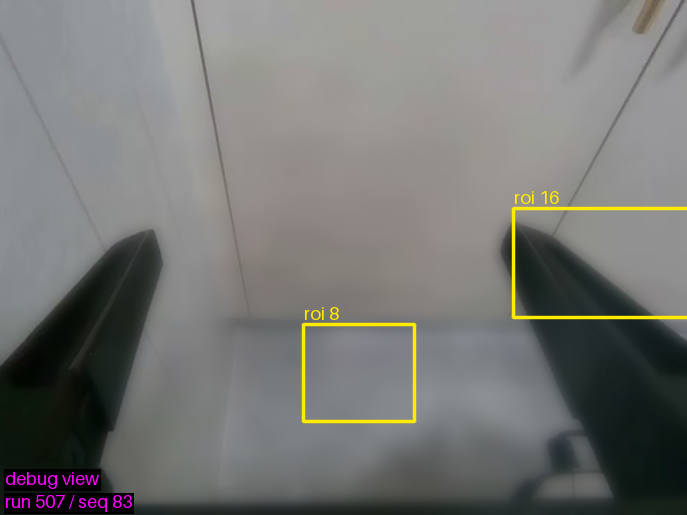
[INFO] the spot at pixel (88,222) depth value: 242 millimeters
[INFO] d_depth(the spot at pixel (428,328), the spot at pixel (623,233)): 229 millimeters
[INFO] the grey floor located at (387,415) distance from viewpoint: 733 millimeters
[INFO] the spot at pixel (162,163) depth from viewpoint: 364 millimeters
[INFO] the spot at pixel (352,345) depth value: 809 millimeters
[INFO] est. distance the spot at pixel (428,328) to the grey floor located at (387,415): 182 millimeters
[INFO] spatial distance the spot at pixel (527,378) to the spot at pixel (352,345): 291 millimeters
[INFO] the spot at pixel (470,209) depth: 553 millimeters
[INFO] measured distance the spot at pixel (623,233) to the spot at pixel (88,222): 612 millimeters
